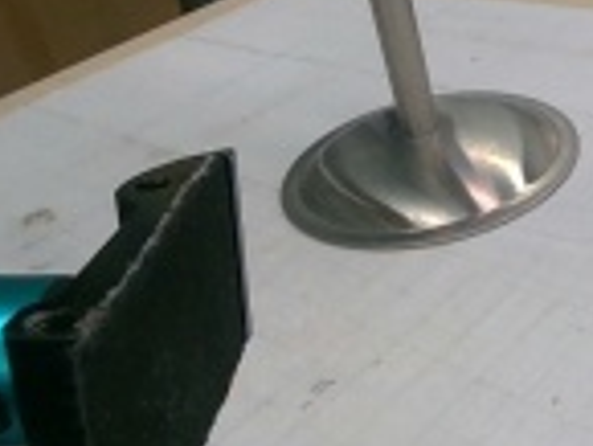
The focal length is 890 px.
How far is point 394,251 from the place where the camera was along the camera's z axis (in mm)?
382

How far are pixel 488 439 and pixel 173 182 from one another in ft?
0.692

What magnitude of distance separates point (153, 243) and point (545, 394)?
230 millimetres

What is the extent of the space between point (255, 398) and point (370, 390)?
0.042 meters

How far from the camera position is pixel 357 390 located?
314mm

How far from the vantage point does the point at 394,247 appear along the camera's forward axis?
38.3cm

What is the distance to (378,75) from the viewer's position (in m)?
0.550

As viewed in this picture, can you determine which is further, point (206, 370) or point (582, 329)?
point (582, 329)

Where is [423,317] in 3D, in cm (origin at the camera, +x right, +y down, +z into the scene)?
(4.9, 3.6, 33.9)

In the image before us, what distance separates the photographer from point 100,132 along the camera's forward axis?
585 mm

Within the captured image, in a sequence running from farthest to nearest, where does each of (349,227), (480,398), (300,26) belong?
(300,26)
(349,227)
(480,398)

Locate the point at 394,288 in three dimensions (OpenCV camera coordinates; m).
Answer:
(0.040, 0.026, 0.359)

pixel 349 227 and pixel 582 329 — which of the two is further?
pixel 349 227

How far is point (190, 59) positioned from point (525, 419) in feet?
1.463

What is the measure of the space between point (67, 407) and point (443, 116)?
15.53 inches

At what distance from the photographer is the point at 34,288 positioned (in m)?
0.082

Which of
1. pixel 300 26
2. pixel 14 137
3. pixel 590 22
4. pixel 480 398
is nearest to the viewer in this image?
pixel 480 398

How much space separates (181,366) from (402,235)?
0.302 meters

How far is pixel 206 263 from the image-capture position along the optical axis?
0.093m

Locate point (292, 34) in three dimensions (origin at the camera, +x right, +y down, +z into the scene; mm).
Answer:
(-1, -138, 655)

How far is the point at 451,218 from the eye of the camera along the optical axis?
38.0 cm

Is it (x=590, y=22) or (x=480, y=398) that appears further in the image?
(x=590, y=22)

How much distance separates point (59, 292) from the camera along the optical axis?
0.078 m
